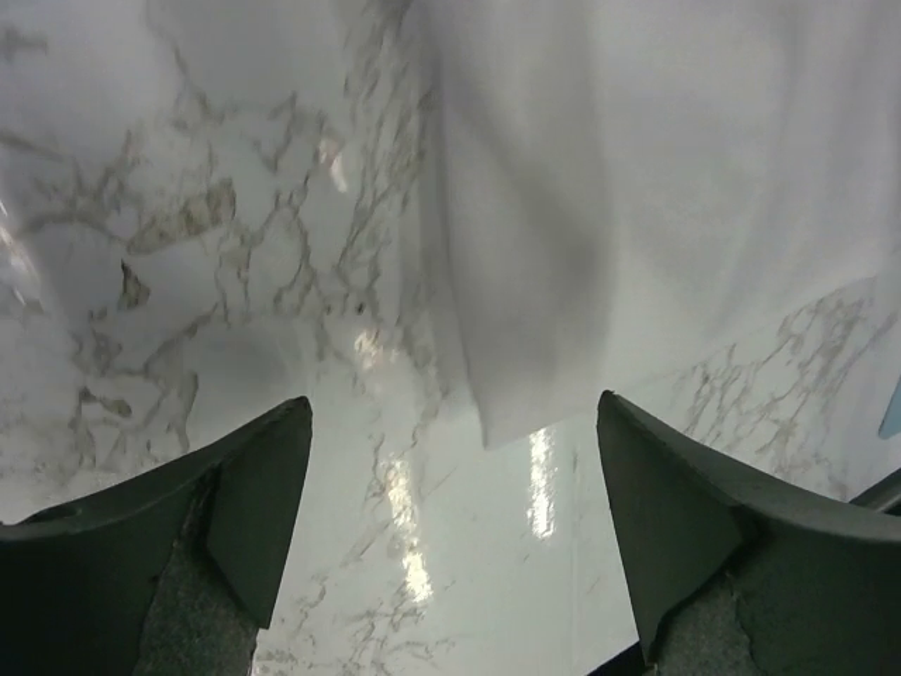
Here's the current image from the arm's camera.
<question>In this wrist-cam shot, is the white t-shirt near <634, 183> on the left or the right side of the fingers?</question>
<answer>Right</answer>
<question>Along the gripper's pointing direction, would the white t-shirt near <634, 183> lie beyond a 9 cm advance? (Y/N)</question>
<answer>N</answer>
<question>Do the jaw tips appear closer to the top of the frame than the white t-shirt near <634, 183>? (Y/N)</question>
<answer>N</answer>
